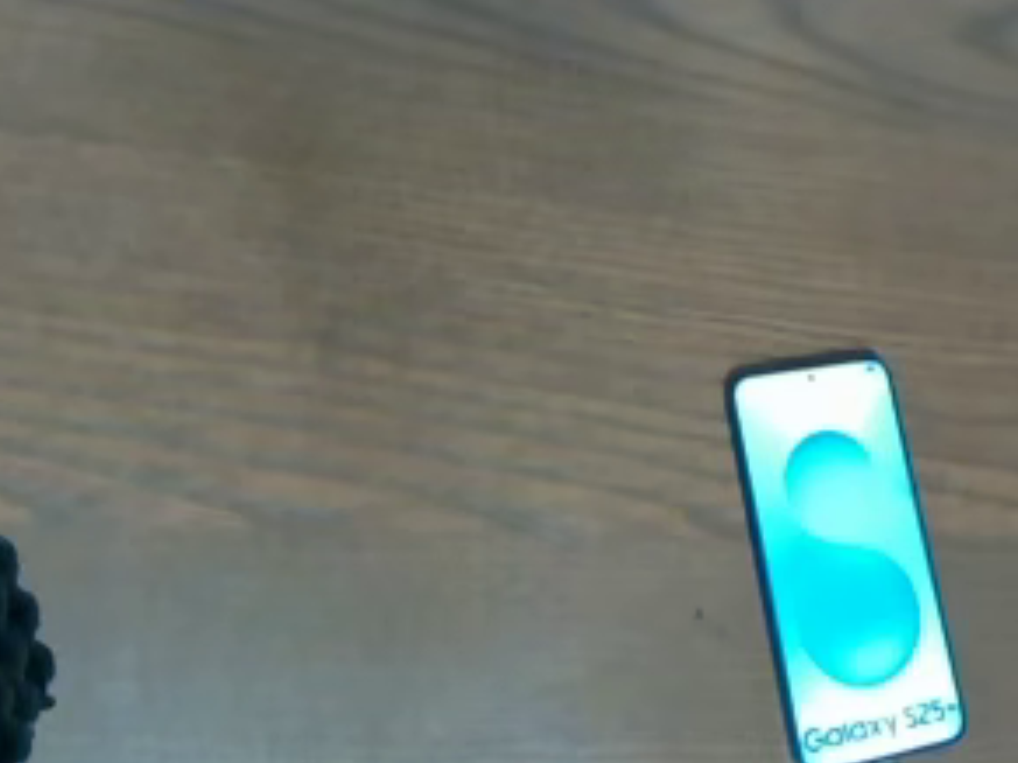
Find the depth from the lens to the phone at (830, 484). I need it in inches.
18.6 inches.

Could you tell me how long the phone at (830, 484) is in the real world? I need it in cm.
16.0 centimetres.

